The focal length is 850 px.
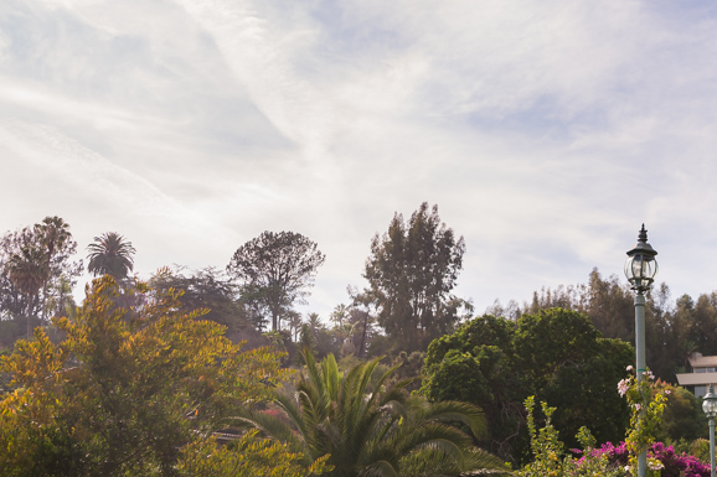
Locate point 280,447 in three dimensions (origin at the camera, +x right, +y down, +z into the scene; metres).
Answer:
(-1.13, 3.08, 12.49)

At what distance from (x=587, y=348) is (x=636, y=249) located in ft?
85.9

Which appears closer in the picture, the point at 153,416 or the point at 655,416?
the point at 655,416

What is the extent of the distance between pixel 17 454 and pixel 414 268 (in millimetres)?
47735

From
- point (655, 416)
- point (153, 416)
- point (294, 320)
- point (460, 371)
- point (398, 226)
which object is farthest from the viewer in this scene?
point (294, 320)

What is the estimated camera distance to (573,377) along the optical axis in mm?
32194

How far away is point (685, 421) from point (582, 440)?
25.4 meters

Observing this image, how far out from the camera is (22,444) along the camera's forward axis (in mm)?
10520

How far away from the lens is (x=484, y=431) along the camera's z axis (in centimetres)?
1961

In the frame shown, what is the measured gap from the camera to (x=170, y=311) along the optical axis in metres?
12.2

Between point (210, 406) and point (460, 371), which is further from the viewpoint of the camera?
point (460, 371)

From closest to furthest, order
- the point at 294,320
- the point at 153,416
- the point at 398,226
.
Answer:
1. the point at 153,416
2. the point at 398,226
3. the point at 294,320

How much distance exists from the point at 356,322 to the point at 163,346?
52599mm

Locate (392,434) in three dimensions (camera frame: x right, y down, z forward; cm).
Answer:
(70, 403, 1727)

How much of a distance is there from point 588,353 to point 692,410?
53.5ft

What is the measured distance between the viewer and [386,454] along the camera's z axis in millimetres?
16546

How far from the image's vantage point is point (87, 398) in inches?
440

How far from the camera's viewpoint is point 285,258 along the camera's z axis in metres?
72.6

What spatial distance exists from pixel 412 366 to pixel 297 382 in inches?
1267

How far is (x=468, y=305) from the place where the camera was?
57.1 m

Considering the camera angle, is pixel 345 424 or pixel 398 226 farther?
pixel 398 226

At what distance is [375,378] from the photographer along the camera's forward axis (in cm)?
1801

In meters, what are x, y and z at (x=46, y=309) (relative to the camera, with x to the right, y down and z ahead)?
(-21.64, 5.08, 62.37)
